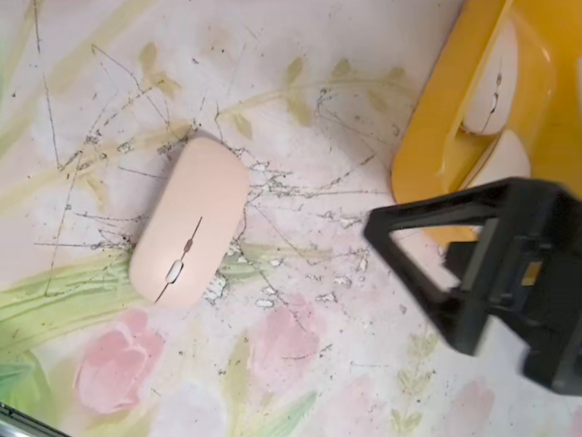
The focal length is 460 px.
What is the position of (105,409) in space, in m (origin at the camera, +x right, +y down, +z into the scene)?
(-0.124, 0.118, 0.286)

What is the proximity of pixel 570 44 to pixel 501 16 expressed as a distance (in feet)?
0.48

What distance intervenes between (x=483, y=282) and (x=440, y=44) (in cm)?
30.7

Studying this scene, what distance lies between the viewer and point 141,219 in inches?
11.68

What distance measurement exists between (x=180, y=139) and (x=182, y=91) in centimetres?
3.1

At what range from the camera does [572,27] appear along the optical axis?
18.51 inches

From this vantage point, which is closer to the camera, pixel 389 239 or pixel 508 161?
pixel 389 239

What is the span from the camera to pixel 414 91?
1.383 ft

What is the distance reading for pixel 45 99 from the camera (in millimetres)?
264

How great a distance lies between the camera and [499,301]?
18.4 centimetres

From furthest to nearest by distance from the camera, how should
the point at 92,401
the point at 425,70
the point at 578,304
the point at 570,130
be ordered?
the point at 570,130 > the point at 425,70 > the point at 92,401 > the point at 578,304

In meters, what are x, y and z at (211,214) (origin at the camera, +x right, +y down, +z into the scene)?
(-0.054, -0.003, 0.298)

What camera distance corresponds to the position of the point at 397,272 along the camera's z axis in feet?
0.73

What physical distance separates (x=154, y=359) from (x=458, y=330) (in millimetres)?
201

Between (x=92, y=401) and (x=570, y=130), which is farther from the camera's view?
(x=570, y=130)

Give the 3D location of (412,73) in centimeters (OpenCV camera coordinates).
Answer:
(9.9, -11.6, 42.1)

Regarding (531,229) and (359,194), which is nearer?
(531,229)

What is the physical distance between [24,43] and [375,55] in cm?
26.7

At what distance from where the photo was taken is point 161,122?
30.3cm

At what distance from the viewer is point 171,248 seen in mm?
284

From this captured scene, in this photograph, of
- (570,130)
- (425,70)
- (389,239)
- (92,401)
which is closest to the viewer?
(389,239)

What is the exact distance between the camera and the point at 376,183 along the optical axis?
40.2cm

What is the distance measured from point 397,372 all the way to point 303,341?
0.10 meters
